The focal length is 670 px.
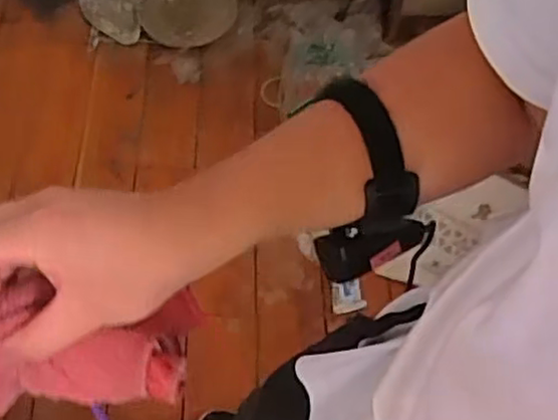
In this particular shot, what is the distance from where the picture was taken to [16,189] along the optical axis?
2.267 metres

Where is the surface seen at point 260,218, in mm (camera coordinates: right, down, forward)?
(-11, 5, 391)

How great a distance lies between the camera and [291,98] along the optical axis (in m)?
1.850

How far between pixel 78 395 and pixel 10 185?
6.762 ft

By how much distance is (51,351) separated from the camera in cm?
37.0

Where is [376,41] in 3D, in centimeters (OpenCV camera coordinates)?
(27.3, -47.5, 193.4)

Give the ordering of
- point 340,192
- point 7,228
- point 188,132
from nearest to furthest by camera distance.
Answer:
1. point 7,228
2. point 340,192
3. point 188,132

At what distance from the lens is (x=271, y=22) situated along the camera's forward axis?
2.038m

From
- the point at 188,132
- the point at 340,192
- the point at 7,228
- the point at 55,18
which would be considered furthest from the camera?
the point at 55,18

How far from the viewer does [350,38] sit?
76.06 inches

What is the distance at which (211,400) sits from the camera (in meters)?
1.431

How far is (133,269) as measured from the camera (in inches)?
14.44

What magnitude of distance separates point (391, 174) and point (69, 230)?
193 millimetres

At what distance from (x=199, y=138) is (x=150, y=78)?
220 millimetres

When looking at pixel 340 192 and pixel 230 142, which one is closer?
pixel 340 192

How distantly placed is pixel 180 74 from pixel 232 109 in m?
0.182

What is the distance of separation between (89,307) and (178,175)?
1.551 metres

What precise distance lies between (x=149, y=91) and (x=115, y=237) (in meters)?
1.569

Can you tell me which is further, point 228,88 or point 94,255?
point 228,88

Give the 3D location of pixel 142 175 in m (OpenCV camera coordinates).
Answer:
(-0.380, -0.096, 1.833)

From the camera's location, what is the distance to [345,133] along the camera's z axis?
1.341 ft

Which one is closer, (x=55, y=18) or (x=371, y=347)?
(x=371, y=347)

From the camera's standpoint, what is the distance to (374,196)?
1.372 ft
